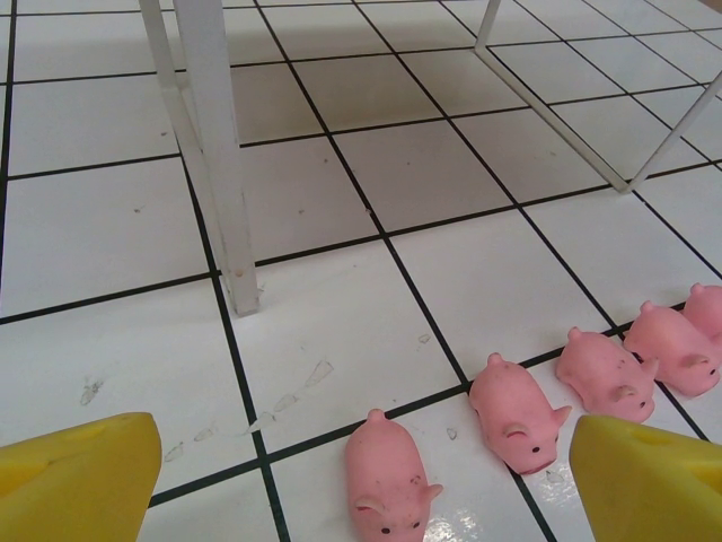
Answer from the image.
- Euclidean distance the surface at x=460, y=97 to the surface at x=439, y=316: 22.1 centimetres.
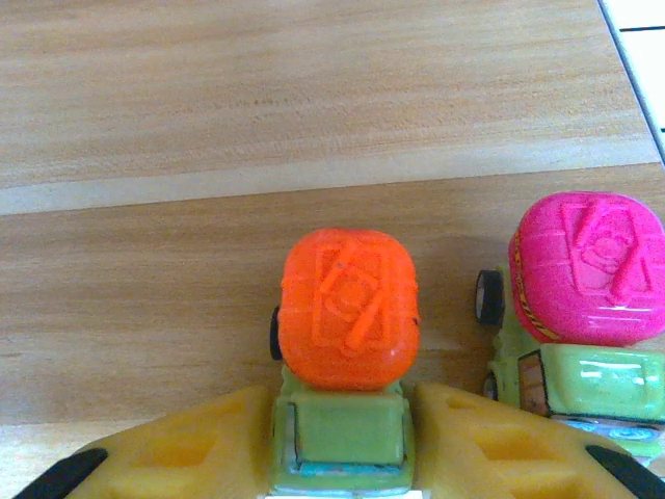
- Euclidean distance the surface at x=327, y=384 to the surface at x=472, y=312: 5.0 centimetres.
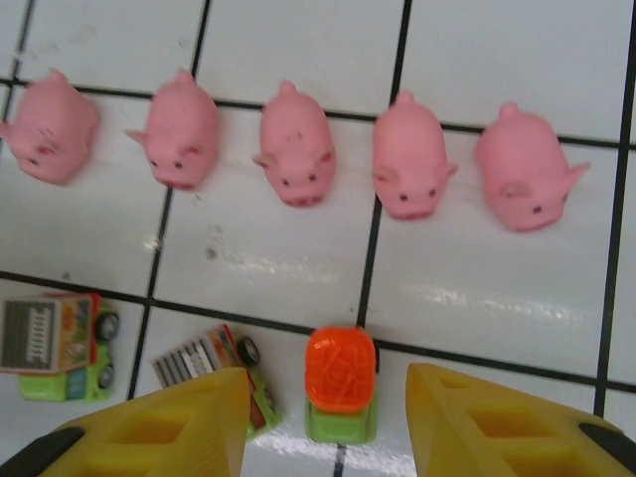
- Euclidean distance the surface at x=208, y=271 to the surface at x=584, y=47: 19.8 centimetres.
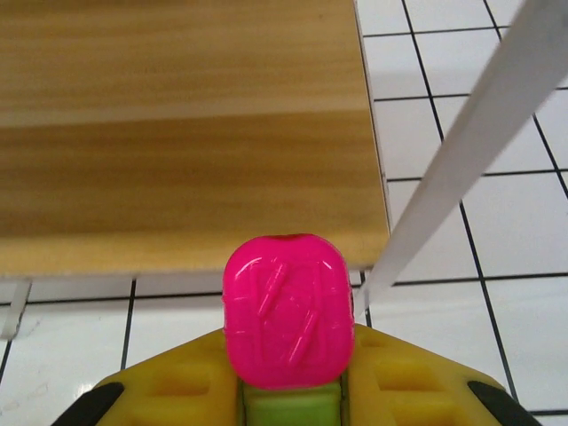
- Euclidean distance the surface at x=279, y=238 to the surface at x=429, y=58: 41.7 centimetres.
